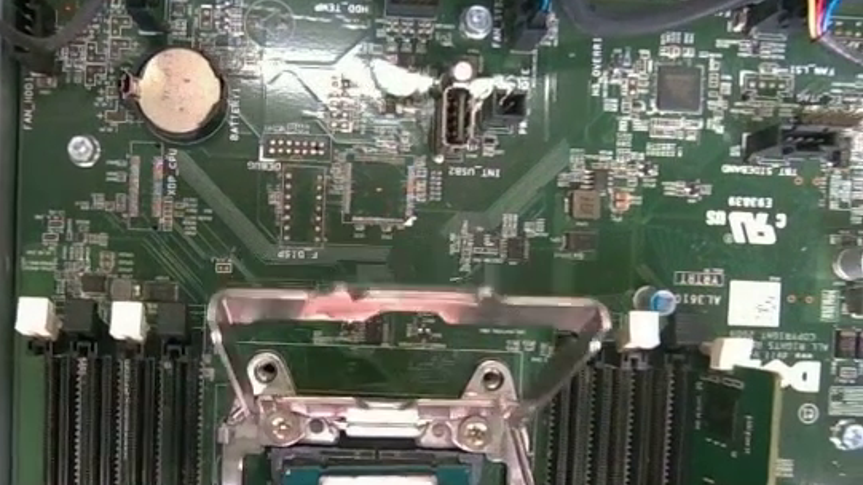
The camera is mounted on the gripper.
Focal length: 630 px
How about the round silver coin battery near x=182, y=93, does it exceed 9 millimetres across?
yes
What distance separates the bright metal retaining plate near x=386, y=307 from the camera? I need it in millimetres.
159 millimetres
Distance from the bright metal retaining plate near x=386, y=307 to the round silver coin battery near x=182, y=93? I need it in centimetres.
7.1 centimetres
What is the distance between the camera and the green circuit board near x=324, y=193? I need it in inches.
6.2 inches
